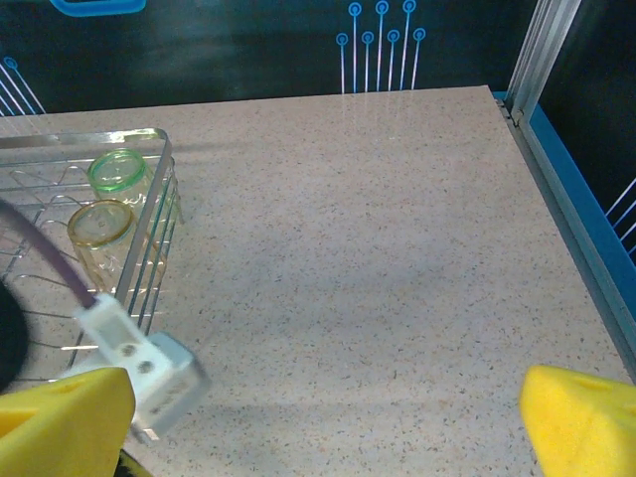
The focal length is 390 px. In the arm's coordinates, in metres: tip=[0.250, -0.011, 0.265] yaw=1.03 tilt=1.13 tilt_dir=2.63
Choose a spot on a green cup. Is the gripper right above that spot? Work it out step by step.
Green cup: pixel (120, 170)
Spot straight below the gripper: below the picture
Error right in the picture ≈ -0.209 m
Error up in the picture ≈ 0.262 m
Picture right, in the arm's axes = (cos(yaw), sin(yaw)) = (cos(1.03), sin(1.03)) = (0.515, 0.857)
Picture up, in the arm's axes = (-sin(yaw), cos(yaw)) = (-0.857, 0.515)
Move = error right · picture right + error up · picture up = -0.209 · (0.515, 0.857) + 0.262 · (-0.857, 0.515) = (-0.332, -0.044) m
Goal = tip + move = (0.250, -0.011) + (-0.332, -0.044) = (-0.082, -0.055) m
Distance to move = √((-0.332)² + (-0.044)²) = 0.335 m
Lined up (within 0.02 m)? 0.335 ≥ 0.02, so no
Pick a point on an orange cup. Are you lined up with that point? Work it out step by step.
Orange cup: pixel (99, 224)
Spot straight below the gripper: below the picture
Error right in the picture ≈ -0.207 m
Error up in the picture ≈ 0.194 m
Picture right, in the arm's axes = (cos(yaw), sin(yaw)) = (cos(1.03), sin(1.03)) = (0.515, 0.857)
Picture up, in the arm's axes = (-sin(yaw), cos(yaw)) = (-0.857, 0.515)
Move = error right · picture right + error up · picture up = -0.207 · (0.515, 0.857) + 0.194 · (-0.857, 0.515) = (-0.273, -0.077) m
Goal = tip + move = (0.250, -0.011) + (-0.273, -0.077) = (-0.023, -0.088) m
Distance to move = √((-0.273)² + (-0.077)²) = 0.284 m
Lined up (within 0.02 m)? 0.284 ≥ 0.02, so no
